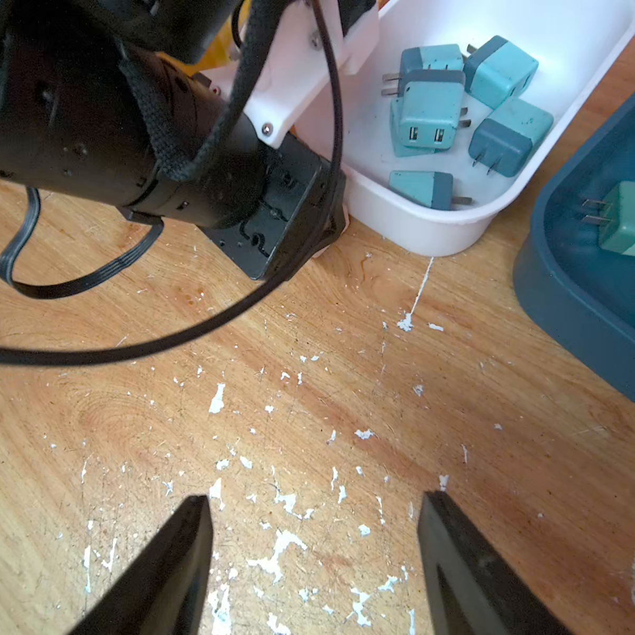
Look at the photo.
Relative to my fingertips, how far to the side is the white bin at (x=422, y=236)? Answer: 2.7 in to the right
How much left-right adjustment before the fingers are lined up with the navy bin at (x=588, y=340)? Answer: 6.0 in to the right
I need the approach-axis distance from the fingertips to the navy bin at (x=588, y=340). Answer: 4.3 in
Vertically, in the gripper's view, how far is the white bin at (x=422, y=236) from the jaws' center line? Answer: 0.9 in up
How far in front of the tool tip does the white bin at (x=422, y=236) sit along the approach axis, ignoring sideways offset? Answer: 6.6 in
